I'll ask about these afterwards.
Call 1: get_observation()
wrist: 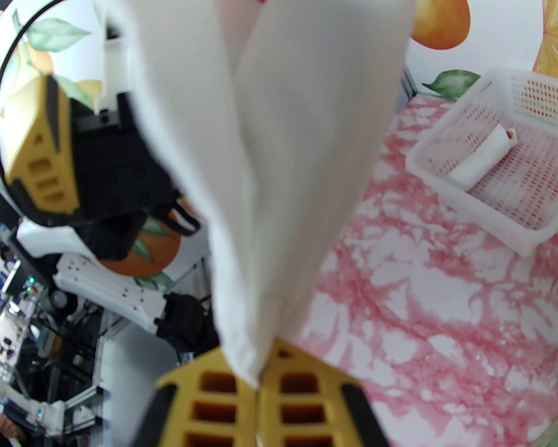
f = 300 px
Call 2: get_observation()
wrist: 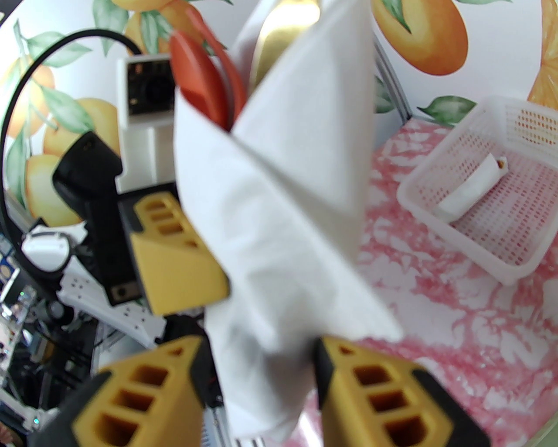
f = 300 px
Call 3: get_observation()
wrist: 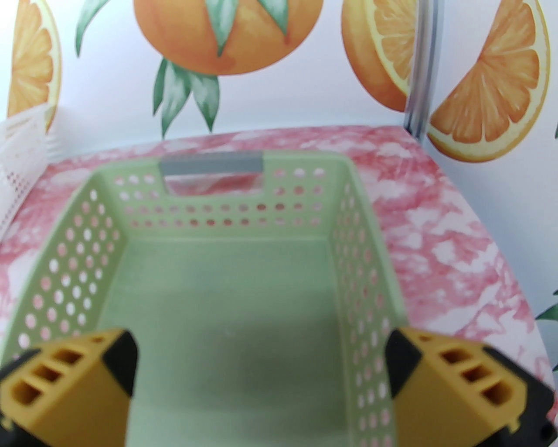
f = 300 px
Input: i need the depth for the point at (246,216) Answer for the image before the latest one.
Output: 3.1 in
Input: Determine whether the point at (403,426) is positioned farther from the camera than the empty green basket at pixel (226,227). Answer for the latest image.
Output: no
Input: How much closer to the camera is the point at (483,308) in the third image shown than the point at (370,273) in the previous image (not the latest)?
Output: 11.1 in
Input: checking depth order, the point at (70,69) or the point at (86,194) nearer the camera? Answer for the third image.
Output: the point at (86,194)
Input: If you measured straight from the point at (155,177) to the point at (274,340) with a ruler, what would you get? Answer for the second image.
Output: 4.9 in
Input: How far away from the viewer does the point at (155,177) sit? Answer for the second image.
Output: 6.6 in
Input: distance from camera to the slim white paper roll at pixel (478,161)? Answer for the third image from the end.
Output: 14.3 in
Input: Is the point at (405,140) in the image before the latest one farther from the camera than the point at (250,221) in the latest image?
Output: yes
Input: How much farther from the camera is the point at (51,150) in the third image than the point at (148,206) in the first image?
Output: 11.0 in
